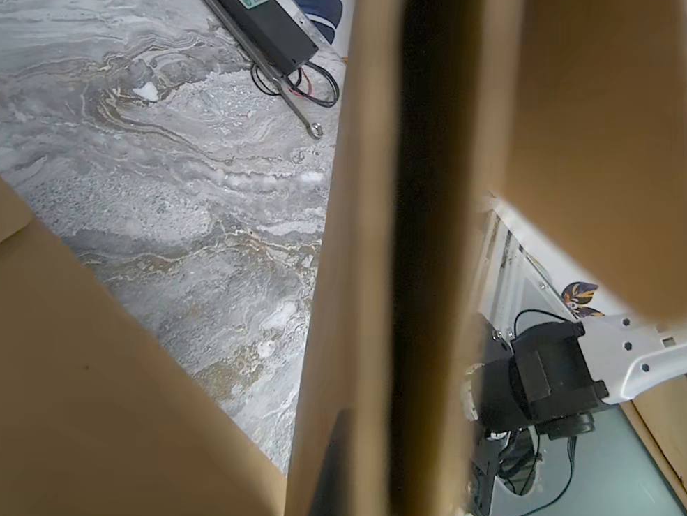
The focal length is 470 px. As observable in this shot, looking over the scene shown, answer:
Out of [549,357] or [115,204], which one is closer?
[115,204]

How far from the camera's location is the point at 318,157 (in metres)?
0.528

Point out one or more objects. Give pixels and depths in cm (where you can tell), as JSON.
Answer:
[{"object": "black power box", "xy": [259, 15], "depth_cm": 51.1}, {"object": "bag", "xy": [581, 66]}]

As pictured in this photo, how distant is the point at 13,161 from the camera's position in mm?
326

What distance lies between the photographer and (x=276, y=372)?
0.399 m

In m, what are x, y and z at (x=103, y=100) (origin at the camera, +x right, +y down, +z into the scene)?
(-0.196, -0.122, 0.382)

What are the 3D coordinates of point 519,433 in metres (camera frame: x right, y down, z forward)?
(0.182, 0.163, 0.504)

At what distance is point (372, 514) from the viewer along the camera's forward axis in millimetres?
76

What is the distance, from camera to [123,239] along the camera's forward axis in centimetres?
35.7

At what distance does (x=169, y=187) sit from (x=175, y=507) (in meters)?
0.213

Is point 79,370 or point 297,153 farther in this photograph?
point 297,153

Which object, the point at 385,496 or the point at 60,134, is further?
the point at 60,134

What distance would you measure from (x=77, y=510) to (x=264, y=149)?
305 millimetres

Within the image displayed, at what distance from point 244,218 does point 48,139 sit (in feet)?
0.522

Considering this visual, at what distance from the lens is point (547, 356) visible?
0.455m

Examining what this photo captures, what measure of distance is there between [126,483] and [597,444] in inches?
23.87

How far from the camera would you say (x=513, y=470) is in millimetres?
512

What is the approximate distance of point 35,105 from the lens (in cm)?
34.7
